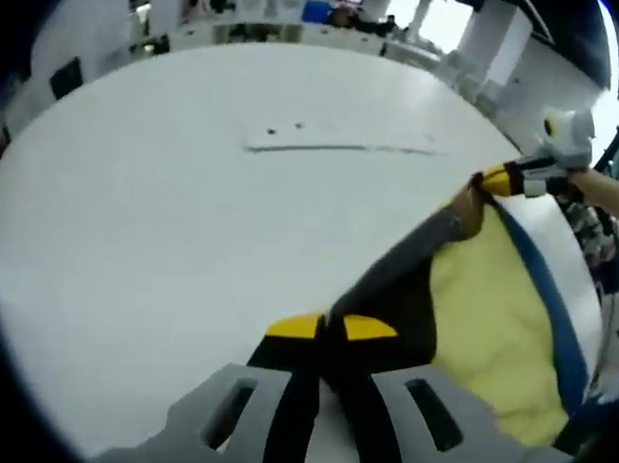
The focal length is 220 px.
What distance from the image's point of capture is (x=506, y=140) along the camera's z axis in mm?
442

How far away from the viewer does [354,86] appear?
0.350 m

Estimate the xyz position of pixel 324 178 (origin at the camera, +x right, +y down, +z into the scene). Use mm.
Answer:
(13, -47, 194)

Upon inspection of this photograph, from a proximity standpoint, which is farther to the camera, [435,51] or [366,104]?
[435,51]

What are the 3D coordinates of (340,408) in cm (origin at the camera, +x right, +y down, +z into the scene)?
(1.5, 10.2, 9.6)

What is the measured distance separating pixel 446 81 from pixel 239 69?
2.082 m

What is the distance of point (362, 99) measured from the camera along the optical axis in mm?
314

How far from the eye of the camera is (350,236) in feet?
0.541

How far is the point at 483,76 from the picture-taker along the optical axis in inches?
81.98

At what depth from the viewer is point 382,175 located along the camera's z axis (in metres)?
0.210

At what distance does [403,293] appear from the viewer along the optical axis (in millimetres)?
127

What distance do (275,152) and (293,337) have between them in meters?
0.170

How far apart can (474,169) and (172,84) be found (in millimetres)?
540

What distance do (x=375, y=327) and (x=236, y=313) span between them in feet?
0.266

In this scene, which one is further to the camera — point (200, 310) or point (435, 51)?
point (435, 51)

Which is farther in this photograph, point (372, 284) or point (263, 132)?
point (263, 132)

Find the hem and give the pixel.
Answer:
(544,289)

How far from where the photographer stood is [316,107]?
0.884ft
